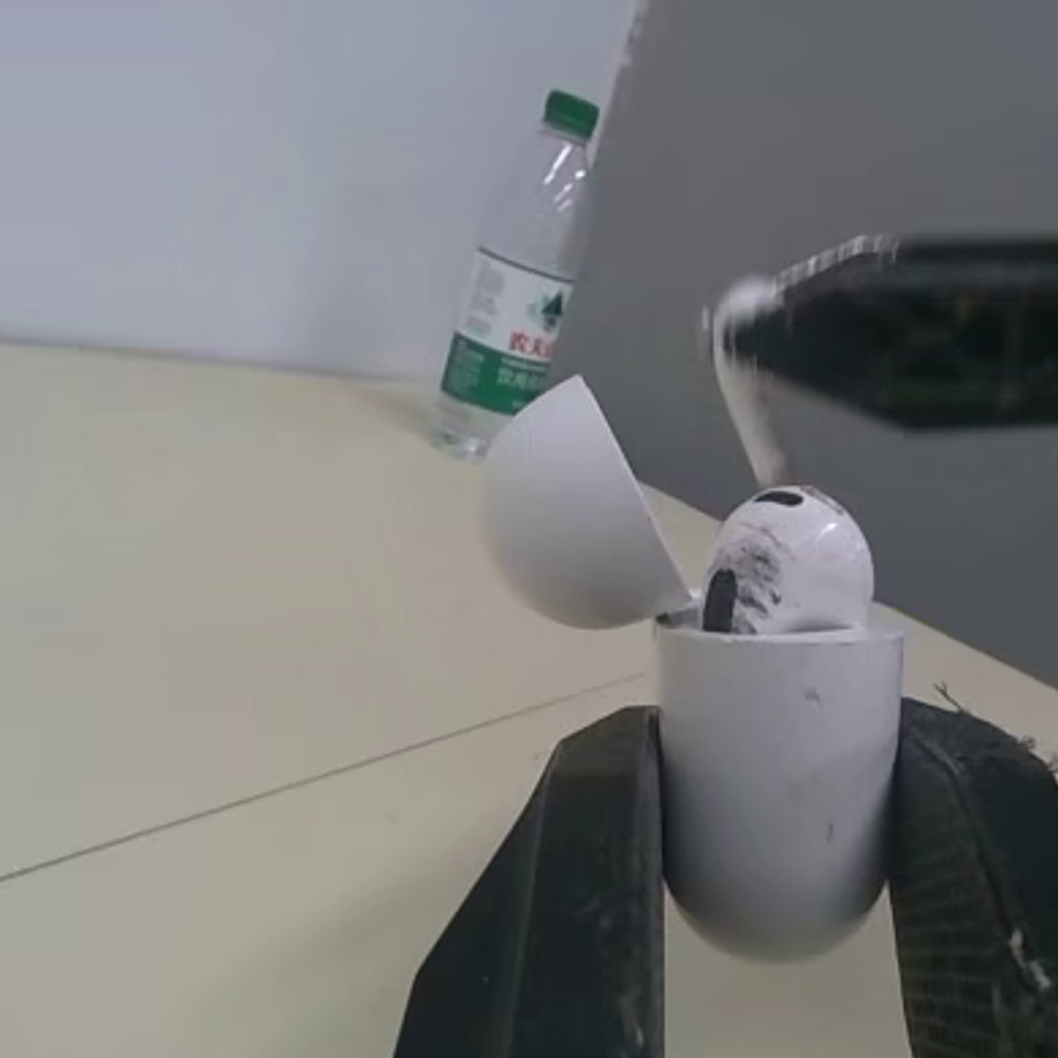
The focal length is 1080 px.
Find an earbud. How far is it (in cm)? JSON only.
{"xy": [790, 557], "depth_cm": 8.7}
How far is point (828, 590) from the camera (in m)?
0.09
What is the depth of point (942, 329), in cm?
15.1
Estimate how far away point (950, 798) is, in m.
0.08
